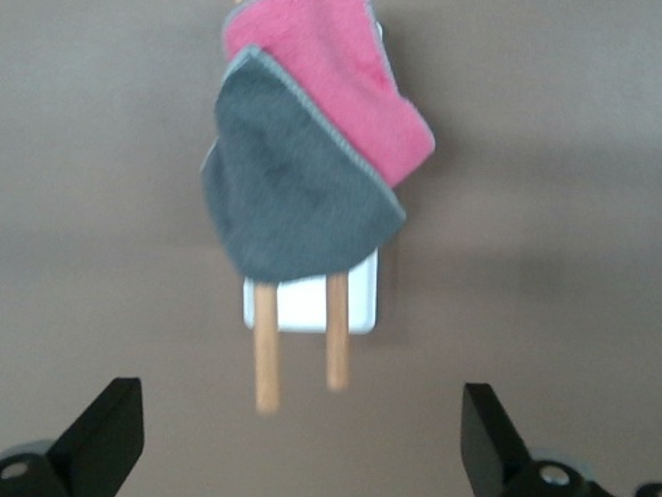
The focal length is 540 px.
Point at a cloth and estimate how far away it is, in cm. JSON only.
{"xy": [300, 209], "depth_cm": 29.5}
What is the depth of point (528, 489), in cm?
10.1
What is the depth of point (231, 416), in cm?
46.4
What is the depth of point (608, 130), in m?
0.408
